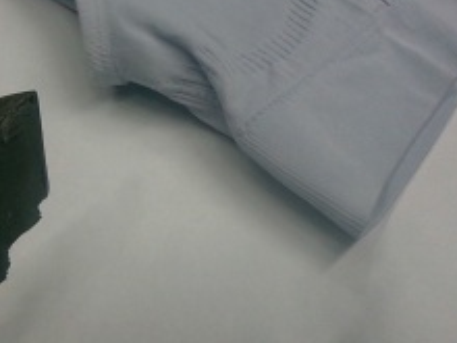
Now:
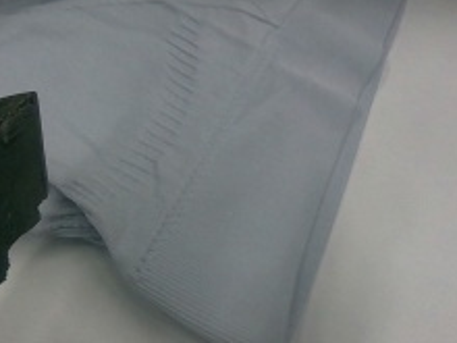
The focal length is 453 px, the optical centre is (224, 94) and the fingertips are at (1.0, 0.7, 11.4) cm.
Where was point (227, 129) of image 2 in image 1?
[335, 62]
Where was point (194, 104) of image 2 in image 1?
[308, 38]
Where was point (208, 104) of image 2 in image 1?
[321, 41]
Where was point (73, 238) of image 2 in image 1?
[187, 107]
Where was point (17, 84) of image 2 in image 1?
out of view
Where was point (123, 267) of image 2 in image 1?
[235, 120]
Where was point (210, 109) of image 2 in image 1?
[322, 44]
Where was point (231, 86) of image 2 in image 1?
[342, 34]
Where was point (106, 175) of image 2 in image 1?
[229, 59]
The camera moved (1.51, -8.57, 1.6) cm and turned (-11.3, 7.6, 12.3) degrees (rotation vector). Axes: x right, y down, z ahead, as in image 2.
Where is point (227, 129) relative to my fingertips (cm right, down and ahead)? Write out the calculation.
Match in image 1: (335, 62)
Lens distortion: small
Without the rotation = (335, 62) rotated by (11.3, -7.6, -12.3) degrees = (257, -45)
Shift in y = -45 - 129 = -174 px
Pixels from centre = -45 - 94 = -139 px
Depth = (focal length · move down - pixels from centre · move ahead) / shift = (453 · (-8.57) - (-139) · 1.6) / (-174) = (-3882.21 - (-222.4)) / (-174) = -3659.81 / (-174) = 21.0 cm
Right of the camera = (x - centre x) · depth / focal length = (227 - 224) · 21.0 / 453 = 0.1 cm
Down from the camera = (y - centre y) · depth / focal length = (129 - 94) · 21.0 / 453 = 1.6 cm
From the fingertips = (right, down, depth) - fingertips = (0.1, 1.6, 21.0) - (1.0, 0.7, 11.4) = (-0.9, 0.9, 9.6) cm
Between the fingers? no
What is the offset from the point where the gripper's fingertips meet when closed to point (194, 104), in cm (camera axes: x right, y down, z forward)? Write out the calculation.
Match in image 1: (308, 38)
Lens distortion: small
Without the rotation = (308, 38) rotated by (11.3, -7.6, -12.3) degrees = (226, -65)
Shift in y = -65 - 104 = -169 px
Pixels from centre = -65 - 94 = -159 px
Depth = (focal length · move down - pixels from centre · move ahead) / shift = (453 · (-8.57) - (-159) · 1.6) / (-169) = (-3882.21 - (-254.4)) / (-169) = -3627.81 / (-169) = 21.5 cm
Right of the camera = (x - centre x) · depth / focal length = (194 - 224) · 21.5 / 453 = -1.4 cm
Down from the camera = (y - centre y) · depth / focal length = (104 - 94) · 21.5 / 453 = 0.5 cm
From the fingertips = (right, down, depth) - fingertips = (-1.4, 0.5, 21.5) - (1.0, 0.7, 11.4) = (-2.4, -0.2, 10.1) cm
Between the fingers? no
